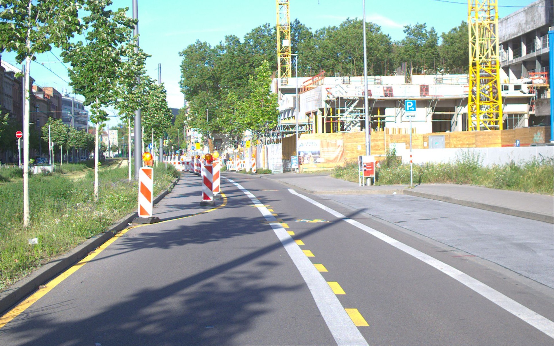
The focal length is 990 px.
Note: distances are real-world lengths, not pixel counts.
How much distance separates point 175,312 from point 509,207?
15.5 metres

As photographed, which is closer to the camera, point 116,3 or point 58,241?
point 58,241

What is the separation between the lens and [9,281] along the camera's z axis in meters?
10.7

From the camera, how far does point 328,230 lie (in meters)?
19.9

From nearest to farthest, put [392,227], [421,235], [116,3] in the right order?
[421,235] < [392,227] < [116,3]

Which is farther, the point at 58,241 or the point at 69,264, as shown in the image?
the point at 58,241

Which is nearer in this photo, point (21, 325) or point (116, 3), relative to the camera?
point (21, 325)

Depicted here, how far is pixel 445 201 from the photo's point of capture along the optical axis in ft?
97.3

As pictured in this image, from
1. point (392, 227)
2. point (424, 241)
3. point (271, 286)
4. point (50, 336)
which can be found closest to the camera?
point (50, 336)

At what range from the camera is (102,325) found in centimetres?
871

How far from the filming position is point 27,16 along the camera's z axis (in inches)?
711

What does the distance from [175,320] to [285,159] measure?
222 ft

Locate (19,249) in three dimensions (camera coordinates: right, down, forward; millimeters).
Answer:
(-3638, 1135, 14081)

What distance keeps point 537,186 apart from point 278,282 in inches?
772

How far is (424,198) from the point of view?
104 feet

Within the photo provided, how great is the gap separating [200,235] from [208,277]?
624 centimetres

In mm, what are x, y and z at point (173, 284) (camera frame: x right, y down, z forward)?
(-1162, 1310, 11331)

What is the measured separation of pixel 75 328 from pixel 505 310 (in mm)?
4202

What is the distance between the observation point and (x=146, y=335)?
832cm

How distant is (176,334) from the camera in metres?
8.31

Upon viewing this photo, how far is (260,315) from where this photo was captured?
9378 mm

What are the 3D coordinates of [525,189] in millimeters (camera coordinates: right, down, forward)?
(7713, 611, 30468)

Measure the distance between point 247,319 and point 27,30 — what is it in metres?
10.7
